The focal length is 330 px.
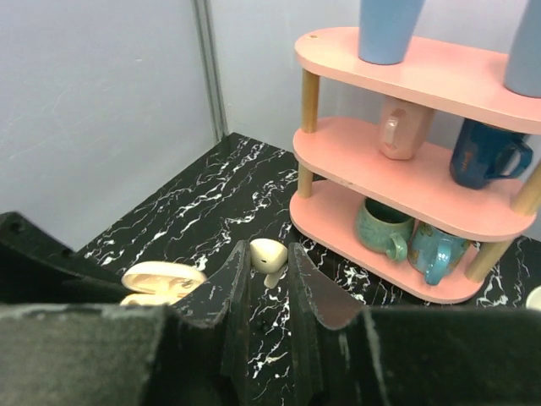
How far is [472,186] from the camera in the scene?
0.49 meters

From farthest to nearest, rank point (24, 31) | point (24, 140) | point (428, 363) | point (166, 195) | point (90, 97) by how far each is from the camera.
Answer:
point (166, 195)
point (90, 97)
point (24, 140)
point (24, 31)
point (428, 363)

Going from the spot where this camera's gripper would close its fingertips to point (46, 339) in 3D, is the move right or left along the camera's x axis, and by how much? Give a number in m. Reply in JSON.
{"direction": "left", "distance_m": 0.020}

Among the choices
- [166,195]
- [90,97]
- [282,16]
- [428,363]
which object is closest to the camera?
[428,363]

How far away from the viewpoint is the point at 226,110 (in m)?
0.94

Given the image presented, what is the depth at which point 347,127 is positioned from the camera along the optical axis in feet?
2.07

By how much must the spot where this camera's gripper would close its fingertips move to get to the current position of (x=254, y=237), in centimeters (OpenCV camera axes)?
(-3.8, 4.5, 54.7)

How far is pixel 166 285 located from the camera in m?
0.21

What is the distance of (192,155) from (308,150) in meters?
0.43

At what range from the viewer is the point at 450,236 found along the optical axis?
0.50 m

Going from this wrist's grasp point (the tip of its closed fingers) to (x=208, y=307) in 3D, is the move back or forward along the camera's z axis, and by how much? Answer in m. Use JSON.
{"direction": "back", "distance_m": 0.071}

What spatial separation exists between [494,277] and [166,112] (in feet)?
2.57

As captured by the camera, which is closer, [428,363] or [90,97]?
[428,363]

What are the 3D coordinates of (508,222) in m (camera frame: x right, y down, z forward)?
(0.324, 0.022, 0.452)

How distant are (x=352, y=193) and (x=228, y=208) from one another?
0.922ft

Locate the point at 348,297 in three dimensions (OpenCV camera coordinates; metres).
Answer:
(0.019, 0.023, 0.085)

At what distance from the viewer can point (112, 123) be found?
2.261 feet

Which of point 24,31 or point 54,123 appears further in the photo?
point 54,123

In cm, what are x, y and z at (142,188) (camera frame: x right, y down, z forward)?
(-32.0, -4.5, 80.5)

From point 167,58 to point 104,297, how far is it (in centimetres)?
66.6

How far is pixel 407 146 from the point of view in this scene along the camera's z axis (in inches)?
20.43

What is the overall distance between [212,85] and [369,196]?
56.5cm

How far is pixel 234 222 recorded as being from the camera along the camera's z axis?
0.73 m

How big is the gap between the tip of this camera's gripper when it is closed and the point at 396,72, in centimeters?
35.9

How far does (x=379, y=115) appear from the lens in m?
0.70

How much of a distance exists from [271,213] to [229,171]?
7.43 inches

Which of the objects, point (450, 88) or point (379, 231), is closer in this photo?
point (450, 88)
